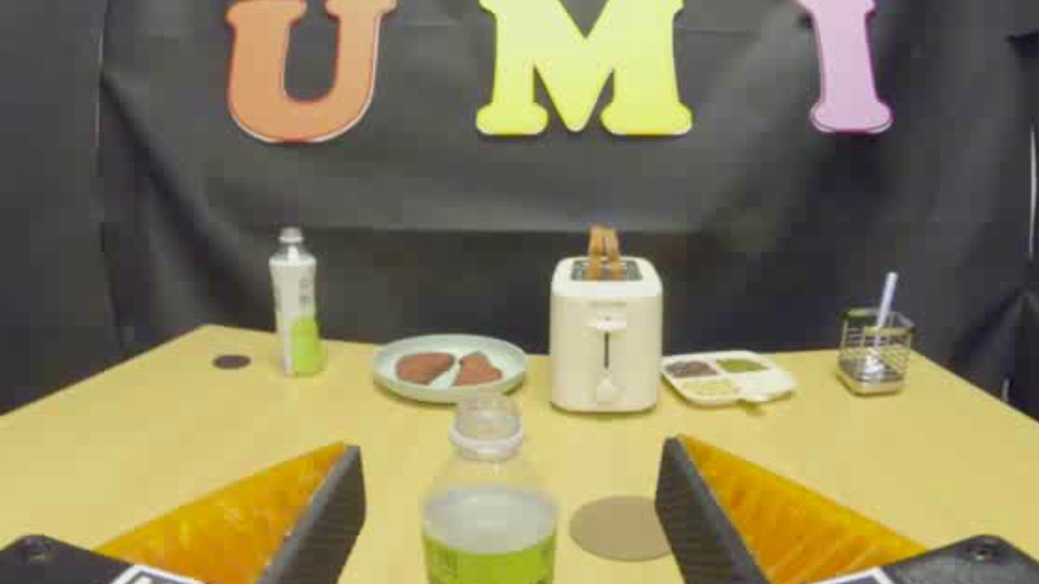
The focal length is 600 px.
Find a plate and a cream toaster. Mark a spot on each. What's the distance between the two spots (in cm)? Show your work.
Plate: pixel (448, 366), depth ≈ 67.1 cm
Cream toaster: pixel (605, 333), depth ≈ 59.0 cm
Difference in the image plane ≈ 18.2 cm
Depth difference = 67.1 - 59.0 = 8.1 cm
Total distance = sqrt(difference in the image plane^2 + depth difference^2) = sqrt(18.2^2 + 8.1^2) = 19.9 cm
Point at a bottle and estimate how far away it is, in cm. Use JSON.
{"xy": [487, 549], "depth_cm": 17.6}
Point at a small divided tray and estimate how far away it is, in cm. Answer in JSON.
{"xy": [726, 377], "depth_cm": 65.8}
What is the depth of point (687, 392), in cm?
60.9
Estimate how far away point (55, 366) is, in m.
0.724
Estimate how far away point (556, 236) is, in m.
0.900
